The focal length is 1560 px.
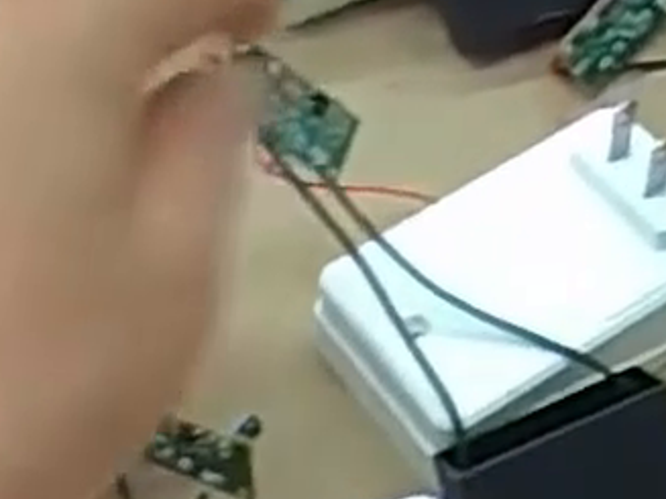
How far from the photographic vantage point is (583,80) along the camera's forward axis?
397mm

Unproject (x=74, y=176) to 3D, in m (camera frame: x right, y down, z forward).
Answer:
(-0.032, -0.009, 0.192)

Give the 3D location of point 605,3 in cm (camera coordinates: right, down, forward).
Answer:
(7.1, -6.4, 40.1)

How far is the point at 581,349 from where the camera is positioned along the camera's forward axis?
32.1cm

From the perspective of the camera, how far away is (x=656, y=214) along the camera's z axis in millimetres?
331

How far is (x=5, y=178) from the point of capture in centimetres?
18.7

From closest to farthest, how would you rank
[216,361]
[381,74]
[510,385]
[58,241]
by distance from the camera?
[58,241]
[510,385]
[216,361]
[381,74]

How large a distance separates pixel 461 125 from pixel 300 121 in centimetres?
8.3

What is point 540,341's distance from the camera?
1.058 feet

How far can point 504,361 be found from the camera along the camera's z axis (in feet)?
1.052

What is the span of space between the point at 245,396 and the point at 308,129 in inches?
2.51

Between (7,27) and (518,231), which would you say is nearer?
(7,27)

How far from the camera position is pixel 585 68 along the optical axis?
0.397 meters

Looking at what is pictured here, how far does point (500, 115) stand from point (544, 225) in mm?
72

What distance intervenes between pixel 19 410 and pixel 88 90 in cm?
4.1

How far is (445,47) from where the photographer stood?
0.416 meters

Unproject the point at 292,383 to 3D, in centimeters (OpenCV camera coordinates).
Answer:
(-0.9, 3.1, 35.6)

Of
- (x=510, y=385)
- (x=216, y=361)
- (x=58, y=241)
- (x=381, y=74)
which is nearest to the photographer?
(x=58, y=241)

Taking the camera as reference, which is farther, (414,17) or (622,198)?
(414,17)

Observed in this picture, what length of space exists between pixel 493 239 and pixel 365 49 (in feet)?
0.330

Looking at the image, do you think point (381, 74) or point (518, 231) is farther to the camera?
point (381, 74)

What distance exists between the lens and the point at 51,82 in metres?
0.193

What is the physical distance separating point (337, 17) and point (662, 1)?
8.8cm
